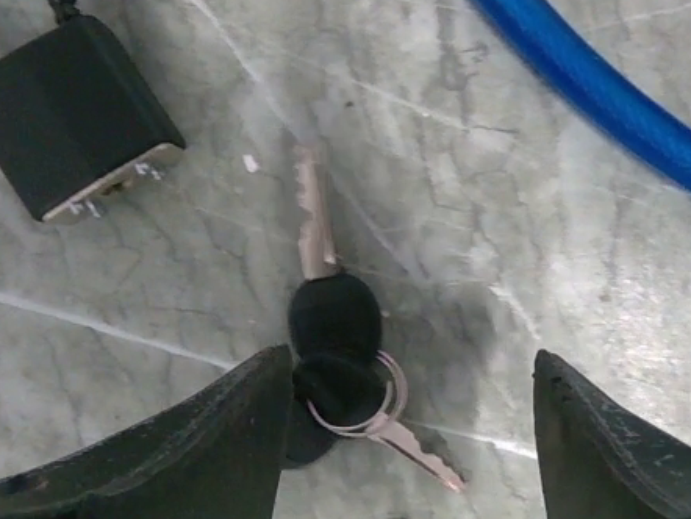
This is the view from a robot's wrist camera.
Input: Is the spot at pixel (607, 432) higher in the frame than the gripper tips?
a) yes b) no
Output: b) no
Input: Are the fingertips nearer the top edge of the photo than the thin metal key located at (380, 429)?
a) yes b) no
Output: a) yes
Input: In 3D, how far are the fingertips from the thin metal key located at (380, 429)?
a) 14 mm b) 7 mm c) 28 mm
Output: c) 28 mm
